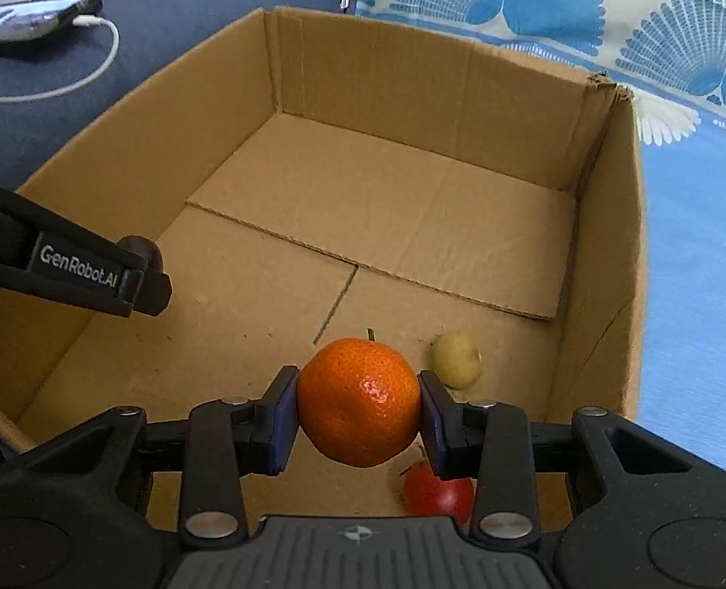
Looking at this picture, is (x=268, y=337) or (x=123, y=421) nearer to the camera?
(x=123, y=421)

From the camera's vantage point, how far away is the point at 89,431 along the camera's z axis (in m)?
0.081

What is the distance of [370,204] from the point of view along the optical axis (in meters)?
0.346

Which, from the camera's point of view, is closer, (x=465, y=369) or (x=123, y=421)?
(x=123, y=421)

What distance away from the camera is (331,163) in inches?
14.63

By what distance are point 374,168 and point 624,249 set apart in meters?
0.212

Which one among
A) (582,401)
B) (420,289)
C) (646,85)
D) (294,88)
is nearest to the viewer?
(582,401)

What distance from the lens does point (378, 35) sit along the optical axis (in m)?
0.327

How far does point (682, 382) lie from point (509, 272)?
5.74 inches

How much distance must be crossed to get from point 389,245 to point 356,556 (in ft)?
0.911

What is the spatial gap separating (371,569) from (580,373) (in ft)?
0.611

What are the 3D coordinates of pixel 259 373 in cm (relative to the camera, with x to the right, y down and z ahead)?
(-5.6, 4.3, 26.7)

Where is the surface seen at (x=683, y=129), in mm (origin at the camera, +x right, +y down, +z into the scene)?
(364, -181, 460)

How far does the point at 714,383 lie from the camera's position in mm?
283

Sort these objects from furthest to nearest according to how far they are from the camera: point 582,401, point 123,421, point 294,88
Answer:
point 294,88
point 582,401
point 123,421

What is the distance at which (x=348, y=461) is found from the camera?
0.128m

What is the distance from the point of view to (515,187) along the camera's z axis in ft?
1.185

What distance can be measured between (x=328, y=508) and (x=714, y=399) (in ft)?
0.860

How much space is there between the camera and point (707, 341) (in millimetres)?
305

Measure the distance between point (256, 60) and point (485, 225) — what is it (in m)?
0.218

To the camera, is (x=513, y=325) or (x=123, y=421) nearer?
(x=123, y=421)

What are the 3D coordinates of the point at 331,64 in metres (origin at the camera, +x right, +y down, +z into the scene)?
(-0.024, -0.178, 0.359)

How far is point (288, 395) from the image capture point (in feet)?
0.398
